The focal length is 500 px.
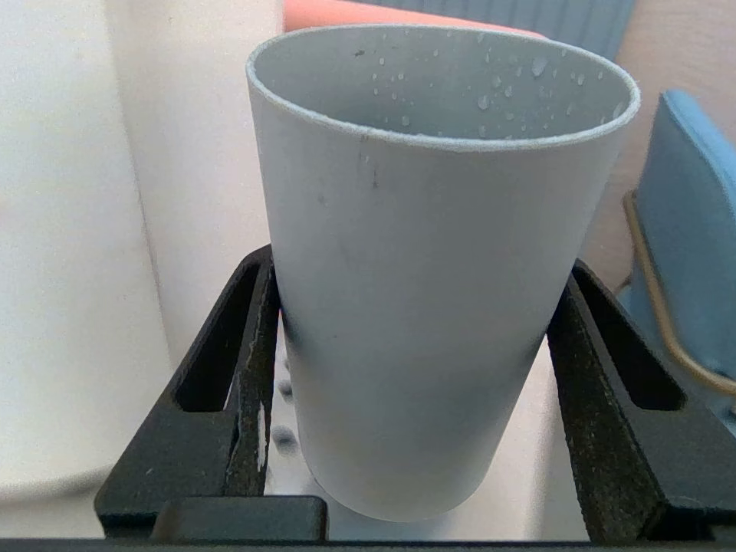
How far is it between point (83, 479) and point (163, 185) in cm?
13.4

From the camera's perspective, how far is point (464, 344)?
10.3 cm

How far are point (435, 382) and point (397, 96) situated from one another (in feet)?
0.26

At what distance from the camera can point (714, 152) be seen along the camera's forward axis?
1.893 ft

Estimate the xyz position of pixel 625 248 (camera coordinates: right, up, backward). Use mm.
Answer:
(584, 62, -1145)

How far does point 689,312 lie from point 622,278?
1.965 ft

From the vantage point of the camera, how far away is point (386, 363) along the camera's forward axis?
107 millimetres

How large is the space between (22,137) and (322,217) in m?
0.10

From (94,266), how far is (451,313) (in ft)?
0.40

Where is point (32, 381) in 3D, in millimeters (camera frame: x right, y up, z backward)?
(-119, -37, -173)

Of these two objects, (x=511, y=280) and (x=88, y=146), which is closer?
(x=511, y=280)

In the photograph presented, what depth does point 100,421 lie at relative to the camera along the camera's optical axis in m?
0.19

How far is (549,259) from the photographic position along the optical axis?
0.10m

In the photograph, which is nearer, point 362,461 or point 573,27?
point 362,461

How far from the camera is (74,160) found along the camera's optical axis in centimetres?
14.1

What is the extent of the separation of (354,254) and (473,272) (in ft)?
0.07

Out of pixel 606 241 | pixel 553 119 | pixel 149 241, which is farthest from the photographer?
pixel 606 241

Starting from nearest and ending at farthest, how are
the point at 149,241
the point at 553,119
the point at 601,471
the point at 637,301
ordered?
1. the point at 601,471
2. the point at 553,119
3. the point at 149,241
4. the point at 637,301

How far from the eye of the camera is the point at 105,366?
0.18m

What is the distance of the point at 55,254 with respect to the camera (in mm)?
152

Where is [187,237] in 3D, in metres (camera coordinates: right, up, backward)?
(-0.064, 0.014, -0.177)

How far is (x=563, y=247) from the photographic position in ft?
0.32
